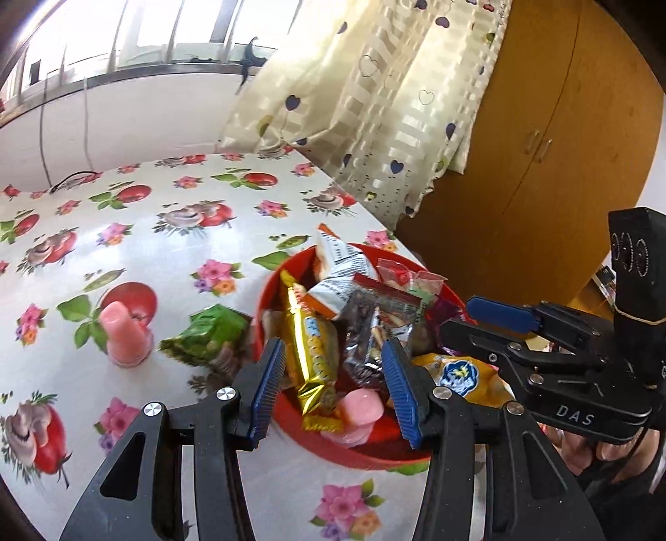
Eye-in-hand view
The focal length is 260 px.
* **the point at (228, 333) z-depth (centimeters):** 17.3
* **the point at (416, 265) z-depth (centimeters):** 27.9
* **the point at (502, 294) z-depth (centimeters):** 80.0
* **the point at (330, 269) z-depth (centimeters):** 23.1
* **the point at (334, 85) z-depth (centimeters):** 52.7
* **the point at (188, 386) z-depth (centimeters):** 16.6
